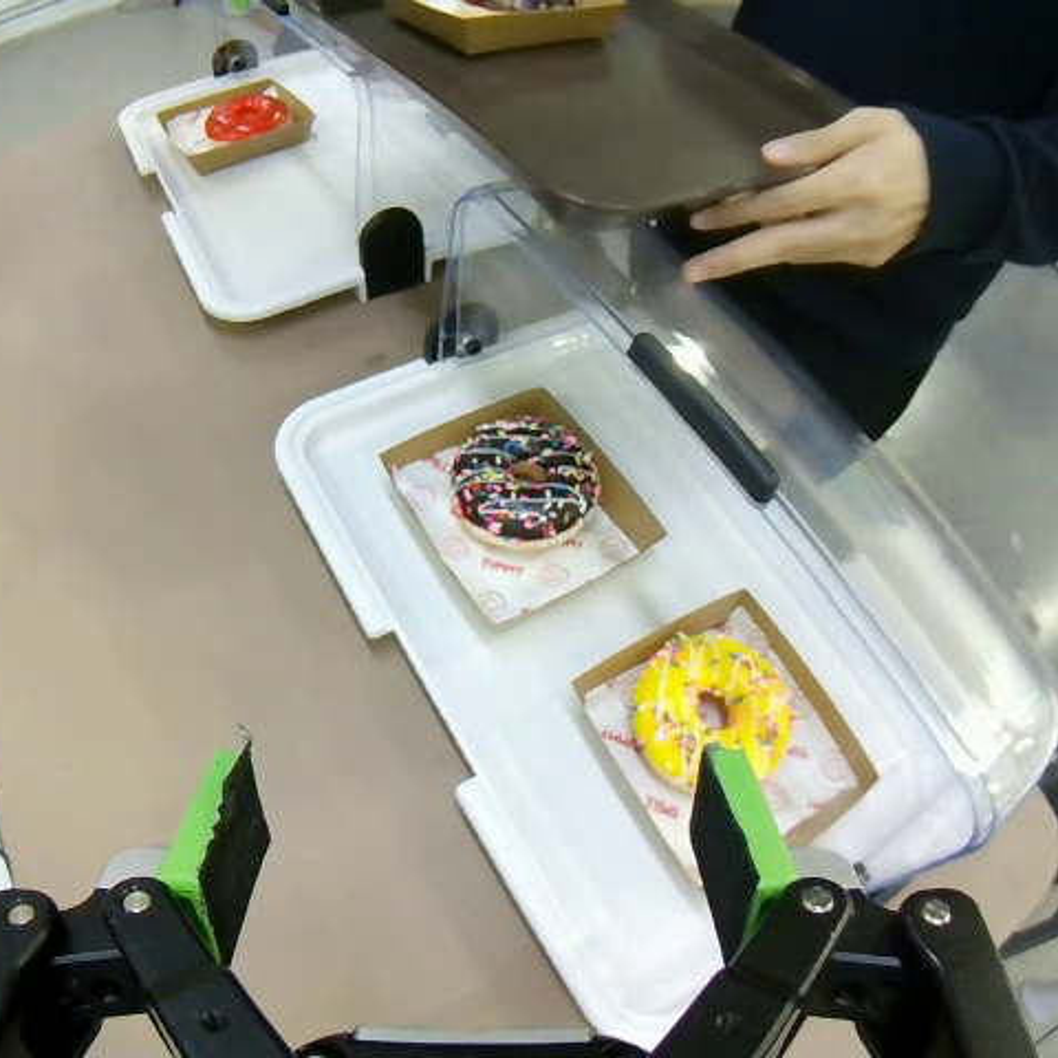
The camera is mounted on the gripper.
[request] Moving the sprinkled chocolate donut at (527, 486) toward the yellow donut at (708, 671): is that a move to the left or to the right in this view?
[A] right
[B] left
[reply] [A] right
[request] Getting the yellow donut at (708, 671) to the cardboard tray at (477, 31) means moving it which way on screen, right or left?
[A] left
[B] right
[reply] [A] left
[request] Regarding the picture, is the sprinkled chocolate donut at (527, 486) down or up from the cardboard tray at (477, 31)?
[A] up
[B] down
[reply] [B] down
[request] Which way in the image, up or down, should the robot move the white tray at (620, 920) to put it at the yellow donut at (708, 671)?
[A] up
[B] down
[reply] [A] up
